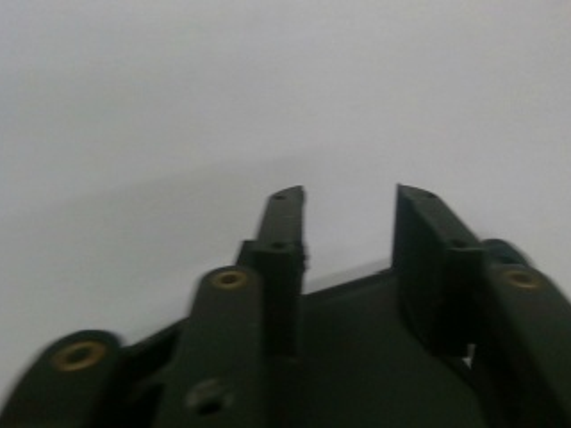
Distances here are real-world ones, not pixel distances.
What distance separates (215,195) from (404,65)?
0.394 feet

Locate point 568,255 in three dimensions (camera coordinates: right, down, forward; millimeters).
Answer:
(137, 20, 177)

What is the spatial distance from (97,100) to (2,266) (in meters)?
0.07

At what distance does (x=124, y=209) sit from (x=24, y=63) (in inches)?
2.73

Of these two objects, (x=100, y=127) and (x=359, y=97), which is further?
(x=359, y=97)

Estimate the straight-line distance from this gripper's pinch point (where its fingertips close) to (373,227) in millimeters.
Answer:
53

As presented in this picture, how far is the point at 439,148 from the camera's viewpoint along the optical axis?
0.18m

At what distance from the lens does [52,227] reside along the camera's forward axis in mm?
135

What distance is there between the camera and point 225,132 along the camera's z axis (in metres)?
0.16

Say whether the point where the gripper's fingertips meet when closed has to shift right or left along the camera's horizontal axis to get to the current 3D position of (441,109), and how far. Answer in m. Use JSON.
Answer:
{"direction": "right", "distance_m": 0.062}

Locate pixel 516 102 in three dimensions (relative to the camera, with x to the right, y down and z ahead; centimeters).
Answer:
(12.7, -6.1, 20.3)

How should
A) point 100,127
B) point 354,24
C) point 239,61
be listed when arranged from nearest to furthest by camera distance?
point 100,127, point 239,61, point 354,24

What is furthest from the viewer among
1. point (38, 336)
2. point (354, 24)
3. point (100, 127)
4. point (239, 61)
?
point (354, 24)

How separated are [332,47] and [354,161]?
0.06m

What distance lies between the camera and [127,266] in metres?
0.14

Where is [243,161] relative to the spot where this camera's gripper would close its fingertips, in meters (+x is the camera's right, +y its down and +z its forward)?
(-0.034, -0.023, 0.047)

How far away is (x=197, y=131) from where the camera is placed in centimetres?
15.8

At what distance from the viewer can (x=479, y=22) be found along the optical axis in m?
0.22

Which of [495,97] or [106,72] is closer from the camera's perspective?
[106,72]

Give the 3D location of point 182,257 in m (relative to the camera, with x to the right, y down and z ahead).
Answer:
(-0.036, 0.016, 0.140)

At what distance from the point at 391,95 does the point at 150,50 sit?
0.362 ft

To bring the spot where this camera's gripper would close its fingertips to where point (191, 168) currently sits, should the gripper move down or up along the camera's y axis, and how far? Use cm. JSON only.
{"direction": "up", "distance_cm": 2.0}

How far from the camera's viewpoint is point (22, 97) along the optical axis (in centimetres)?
14.7

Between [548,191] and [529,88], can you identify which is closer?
[548,191]

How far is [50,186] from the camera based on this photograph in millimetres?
139

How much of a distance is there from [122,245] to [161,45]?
0.09 m

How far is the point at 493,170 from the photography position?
7.26 inches
